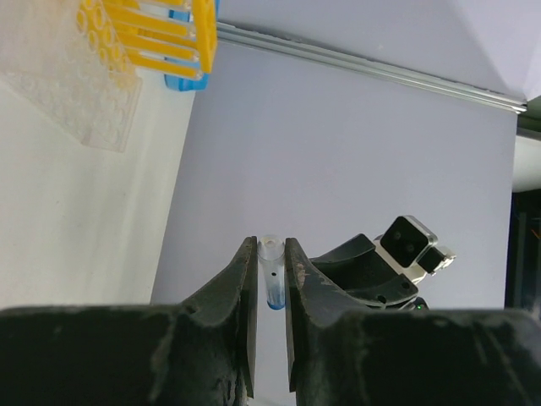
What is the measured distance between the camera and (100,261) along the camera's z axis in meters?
0.389

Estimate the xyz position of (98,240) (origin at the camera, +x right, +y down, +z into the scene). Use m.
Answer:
(-0.201, 0.043, 0.371)

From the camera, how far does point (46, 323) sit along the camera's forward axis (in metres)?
0.033

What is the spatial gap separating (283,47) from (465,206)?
26.30 inches

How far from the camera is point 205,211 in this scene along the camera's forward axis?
2.663 ft

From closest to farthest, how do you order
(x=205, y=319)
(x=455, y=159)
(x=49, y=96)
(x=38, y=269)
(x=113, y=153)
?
(x=205, y=319) → (x=49, y=96) → (x=38, y=269) → (x=113, y=153) → (x=455, y=159)

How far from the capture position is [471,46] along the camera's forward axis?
2.676 ft

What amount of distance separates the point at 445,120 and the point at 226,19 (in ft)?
2.195

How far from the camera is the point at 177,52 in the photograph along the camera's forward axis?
29.1 centimetres

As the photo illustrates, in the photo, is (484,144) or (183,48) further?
(484,144)

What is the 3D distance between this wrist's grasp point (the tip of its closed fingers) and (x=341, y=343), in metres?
0.109

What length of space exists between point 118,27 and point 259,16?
652 millimetres

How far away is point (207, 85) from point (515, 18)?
28.42 inches

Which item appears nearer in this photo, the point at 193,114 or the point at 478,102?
the point at 193,114

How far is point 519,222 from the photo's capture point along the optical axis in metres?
2.568

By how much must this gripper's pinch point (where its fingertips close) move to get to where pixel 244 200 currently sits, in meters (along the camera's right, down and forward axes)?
(-0.075, -0.025, 0.681)

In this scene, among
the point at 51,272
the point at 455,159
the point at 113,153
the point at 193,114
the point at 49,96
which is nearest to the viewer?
the point at 49,96

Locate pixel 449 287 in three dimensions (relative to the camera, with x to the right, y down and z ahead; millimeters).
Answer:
(461, 225, 870)

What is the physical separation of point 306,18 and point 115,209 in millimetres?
678

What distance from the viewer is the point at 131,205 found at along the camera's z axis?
0.467m

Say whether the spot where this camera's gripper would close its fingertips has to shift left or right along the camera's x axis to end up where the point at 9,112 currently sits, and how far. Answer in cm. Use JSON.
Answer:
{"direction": "left", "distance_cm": 15.9}

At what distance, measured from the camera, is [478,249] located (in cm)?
89.9

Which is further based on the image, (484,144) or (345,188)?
(484,144)

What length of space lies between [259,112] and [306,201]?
0.265m

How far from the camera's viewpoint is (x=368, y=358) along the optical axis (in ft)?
0.103

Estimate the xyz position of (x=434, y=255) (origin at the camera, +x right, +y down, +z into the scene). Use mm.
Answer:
(154, 52, 319)

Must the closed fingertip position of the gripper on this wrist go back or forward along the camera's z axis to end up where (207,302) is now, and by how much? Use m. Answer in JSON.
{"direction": "back", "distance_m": 0.070}
